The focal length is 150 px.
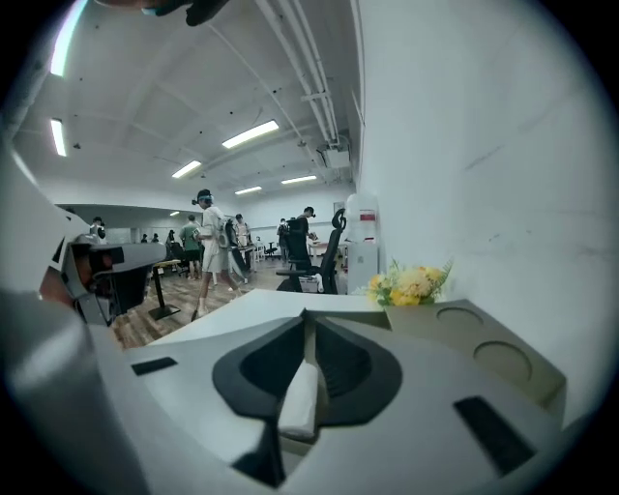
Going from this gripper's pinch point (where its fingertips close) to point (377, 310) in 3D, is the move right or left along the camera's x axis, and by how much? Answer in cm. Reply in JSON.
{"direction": "right", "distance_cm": 13.4}

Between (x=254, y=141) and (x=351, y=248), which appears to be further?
(x=254, y=141)

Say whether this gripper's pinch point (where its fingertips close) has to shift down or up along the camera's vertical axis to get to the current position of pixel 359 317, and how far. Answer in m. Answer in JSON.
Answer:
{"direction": "down", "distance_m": 0.088}

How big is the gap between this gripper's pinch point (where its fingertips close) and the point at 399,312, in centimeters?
20.6

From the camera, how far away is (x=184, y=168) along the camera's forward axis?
2.522 metres

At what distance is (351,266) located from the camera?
4.134ft

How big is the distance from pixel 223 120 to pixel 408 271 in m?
3.841

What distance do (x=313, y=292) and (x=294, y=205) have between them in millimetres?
4209

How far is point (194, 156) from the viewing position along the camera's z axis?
3048 millimetres

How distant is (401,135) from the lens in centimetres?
46.0

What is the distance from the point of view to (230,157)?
3.325 m

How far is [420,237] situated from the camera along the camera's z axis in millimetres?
442

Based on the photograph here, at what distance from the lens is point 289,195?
4941 millimetres

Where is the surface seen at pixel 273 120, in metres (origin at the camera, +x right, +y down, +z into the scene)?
(-0.589, -1.911, 1.794)

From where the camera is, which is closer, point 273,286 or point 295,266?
point 295,266

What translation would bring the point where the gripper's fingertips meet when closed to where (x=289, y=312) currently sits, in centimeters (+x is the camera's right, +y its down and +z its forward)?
(-4.9, 11.7, 24.0)

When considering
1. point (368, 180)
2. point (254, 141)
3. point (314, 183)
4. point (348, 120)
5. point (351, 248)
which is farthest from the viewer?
point (314, 183)

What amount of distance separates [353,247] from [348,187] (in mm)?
4007

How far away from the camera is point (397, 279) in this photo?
0.909ft

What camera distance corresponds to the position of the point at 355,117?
5.621ft

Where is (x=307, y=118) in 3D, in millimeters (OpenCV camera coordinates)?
(-98, -2611, 2449)

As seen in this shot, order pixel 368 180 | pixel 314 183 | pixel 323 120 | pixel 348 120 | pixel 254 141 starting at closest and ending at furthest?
pixel 368 180 < pixel 323 120 < pixel 348 120 < pixel 254 141 < pixel 314 183

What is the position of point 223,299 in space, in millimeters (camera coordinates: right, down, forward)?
(-1413, 867, 2069)

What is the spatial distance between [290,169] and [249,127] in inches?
78.97

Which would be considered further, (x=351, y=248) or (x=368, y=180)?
(x=368, y=180)

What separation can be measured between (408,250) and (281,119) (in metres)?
3.385

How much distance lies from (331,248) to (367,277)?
417 millimetres
